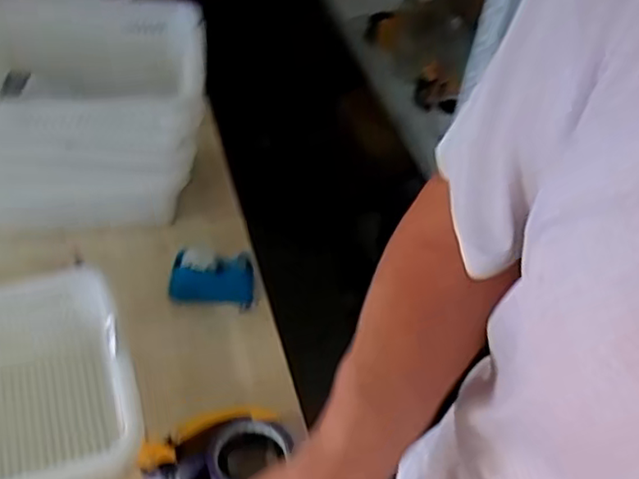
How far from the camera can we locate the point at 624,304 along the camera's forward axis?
0.813ft

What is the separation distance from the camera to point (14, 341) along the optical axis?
2.313 ft

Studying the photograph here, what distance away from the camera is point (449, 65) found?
1.42 meters

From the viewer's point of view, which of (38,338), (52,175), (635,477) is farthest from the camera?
(52,175)

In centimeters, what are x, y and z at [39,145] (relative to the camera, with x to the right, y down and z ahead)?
(-35.7, -11.9, 78.0)

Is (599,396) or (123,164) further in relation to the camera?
(123,164)

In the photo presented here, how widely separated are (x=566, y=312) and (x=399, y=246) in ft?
0.56

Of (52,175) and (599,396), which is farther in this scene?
(52,175)

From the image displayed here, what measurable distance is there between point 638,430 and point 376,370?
0.506 ft

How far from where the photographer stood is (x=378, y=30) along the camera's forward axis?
1.71 m

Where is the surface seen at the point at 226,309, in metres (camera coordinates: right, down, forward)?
(-0.131, 0.098, 0.859)

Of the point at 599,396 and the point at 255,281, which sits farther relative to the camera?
the point at 255,281

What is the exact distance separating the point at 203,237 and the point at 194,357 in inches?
10.40

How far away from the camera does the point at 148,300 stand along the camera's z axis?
106.4 cm

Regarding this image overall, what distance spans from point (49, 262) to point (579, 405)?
0.88m

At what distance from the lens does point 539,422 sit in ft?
0.97

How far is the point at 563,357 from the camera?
10.74 inches

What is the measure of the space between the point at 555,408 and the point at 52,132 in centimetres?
68.9

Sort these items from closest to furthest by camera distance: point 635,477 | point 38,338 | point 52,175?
1. point 635,477
2. point 38,338
3. point 52,175

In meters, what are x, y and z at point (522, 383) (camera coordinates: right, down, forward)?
(0.093, 0.069, 0.302)

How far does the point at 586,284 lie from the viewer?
0.27 metres

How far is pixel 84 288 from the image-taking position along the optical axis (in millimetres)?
715

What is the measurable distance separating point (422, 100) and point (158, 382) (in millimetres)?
923
